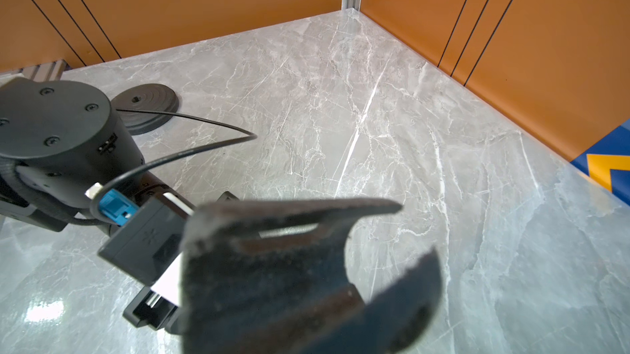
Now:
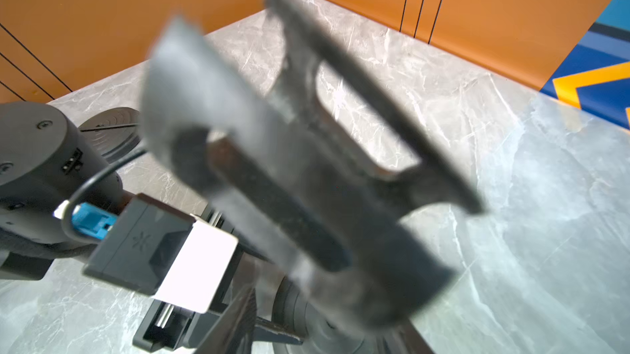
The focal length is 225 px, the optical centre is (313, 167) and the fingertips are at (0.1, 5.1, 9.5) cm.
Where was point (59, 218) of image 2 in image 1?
[89, 198]
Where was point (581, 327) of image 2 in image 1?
out of view
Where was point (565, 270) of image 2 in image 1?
out of view
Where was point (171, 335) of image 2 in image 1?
[157, 315]
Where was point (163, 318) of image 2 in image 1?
[153, 299]
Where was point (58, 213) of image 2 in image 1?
[89, 193]
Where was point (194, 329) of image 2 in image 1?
[177, 318]
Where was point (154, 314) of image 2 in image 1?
[147, 293]
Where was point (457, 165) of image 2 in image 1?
[463, 220]
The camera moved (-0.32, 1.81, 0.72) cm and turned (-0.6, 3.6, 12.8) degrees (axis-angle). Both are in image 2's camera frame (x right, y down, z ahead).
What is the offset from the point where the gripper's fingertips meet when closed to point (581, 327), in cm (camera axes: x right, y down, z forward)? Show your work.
Same point in image 1: out of view, so can't triangulate
Depth by eye ~ 18.0 cm
Right of the camera ~ 21.4 cm
Down from the camera ~ 11.9 cm
From the fingertips = (right, down, depth) - fingertips = (21.4, 11.9, 18.0) - (0.1, 5.1, 9.5) = (21.3, 6.8, 8.5) cm
Is that point where the fingertips would close? no
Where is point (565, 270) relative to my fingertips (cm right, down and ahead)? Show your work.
Same point in image 1: out of view, so can't triangulate
Depth by eye ~ 20.2 cm
Right of the camera ~ 22.7 cm
Down from the camera ~ 8.7 cm
From the fingertips = (right, down, depth) - fingertips = (22.7, 8.7, 20.2) - (0.1, 5.1, 9.5) = (22.6, 3.6, 10.7) cm
Is that point where the fingertips would close? no
